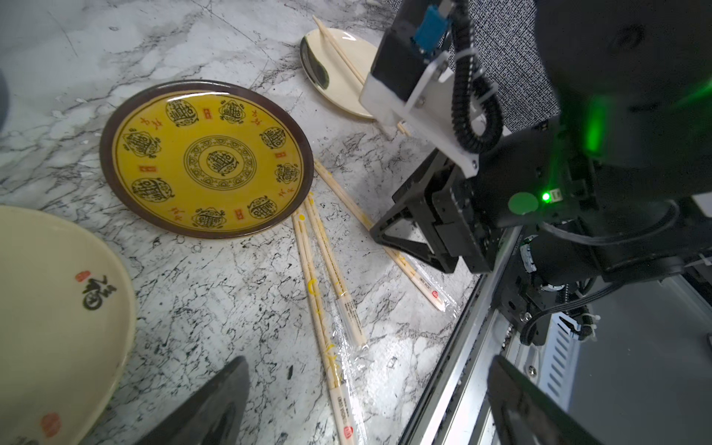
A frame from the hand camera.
1. Measure the sideways offset of the cream plate at (85, 339) from the jaws.
Left 156 millimetres.
2. Measure the sideways offset of the yellow plate at (208, 161) from the jaws.
Left 129 millimetres.
3. how far till the fingertips are even with the cream plate at (85, 339)
35 millimetres.
